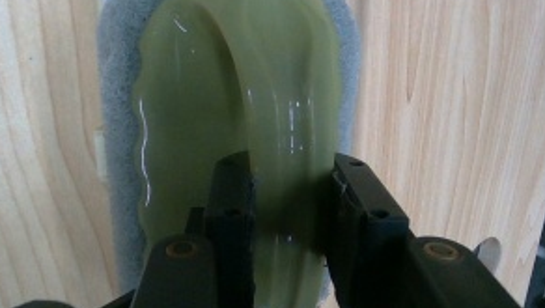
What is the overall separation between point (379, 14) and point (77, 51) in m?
0.137

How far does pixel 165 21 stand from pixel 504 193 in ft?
0.972

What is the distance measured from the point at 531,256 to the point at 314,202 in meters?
0.357

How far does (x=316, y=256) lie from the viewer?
9.8cm

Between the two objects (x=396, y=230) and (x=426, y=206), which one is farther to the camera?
(x=426, y=206)

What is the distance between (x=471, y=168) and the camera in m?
0.276

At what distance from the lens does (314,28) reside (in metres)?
0.095

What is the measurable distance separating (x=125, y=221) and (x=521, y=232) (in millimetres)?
336

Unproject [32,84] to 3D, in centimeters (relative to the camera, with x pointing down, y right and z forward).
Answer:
(-2.2, -7.6, 12.3)

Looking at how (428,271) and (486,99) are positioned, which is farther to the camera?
(486,99)

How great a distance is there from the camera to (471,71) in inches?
9.76

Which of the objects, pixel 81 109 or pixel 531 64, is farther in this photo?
pixel 531 64

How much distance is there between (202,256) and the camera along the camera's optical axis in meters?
0.070

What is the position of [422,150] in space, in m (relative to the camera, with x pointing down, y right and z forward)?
(-0.002, 0.087, 0.243)

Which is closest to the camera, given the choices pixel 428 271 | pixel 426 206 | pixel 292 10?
pixel 428 271

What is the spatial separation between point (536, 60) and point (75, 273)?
1.004ft

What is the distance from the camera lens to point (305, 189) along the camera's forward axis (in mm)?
96

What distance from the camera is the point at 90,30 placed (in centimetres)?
12.9

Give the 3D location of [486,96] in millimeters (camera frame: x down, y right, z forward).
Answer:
(-36, 133, 264)

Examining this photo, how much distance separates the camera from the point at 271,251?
96 millimetres

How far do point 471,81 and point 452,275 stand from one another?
0.213 m

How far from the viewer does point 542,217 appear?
356 millimetres

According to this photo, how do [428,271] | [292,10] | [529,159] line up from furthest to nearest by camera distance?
[529,159] > [292,10] > [428,271]
